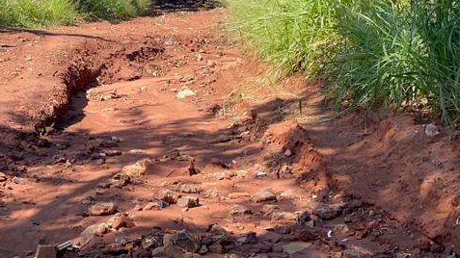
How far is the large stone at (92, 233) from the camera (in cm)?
321.1
